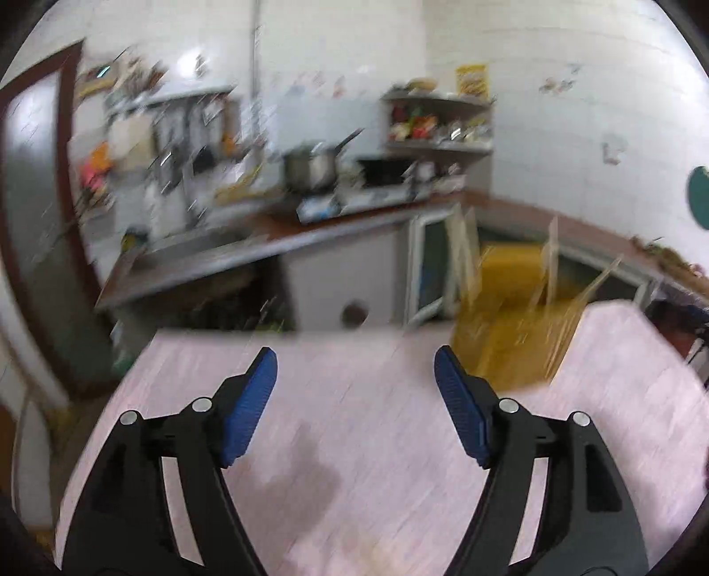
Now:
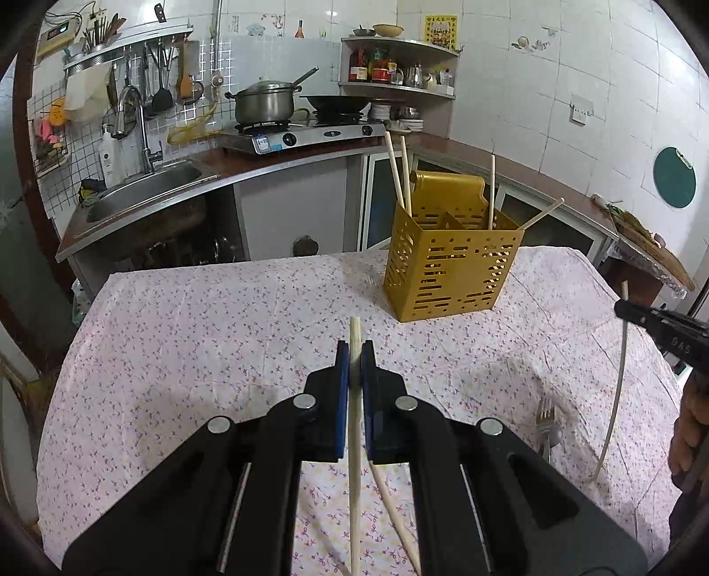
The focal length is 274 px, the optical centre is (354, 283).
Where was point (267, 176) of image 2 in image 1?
[316, 244]
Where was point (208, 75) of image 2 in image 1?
[251, 135]
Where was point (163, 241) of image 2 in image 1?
[209, 300]
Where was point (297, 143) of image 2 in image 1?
[344, 210]
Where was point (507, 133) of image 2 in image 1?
[546, 182]
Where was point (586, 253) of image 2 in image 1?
[633, 302]
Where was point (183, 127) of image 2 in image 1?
[228, 187]
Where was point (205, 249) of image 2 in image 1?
[252, 310]
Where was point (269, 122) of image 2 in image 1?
[314, 187]
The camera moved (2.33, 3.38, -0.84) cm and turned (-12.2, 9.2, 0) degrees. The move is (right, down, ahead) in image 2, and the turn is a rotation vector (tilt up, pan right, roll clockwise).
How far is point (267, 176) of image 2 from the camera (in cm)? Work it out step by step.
In image 1: (316, 244)
Lens distortion: too large to triangulate
Estimated depth: about 88.5 cm
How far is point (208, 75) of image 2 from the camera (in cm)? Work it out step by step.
In image 1: (251, 135)
Lens distortion: too large to triangulate
Estimated depth: about 83.8 cm
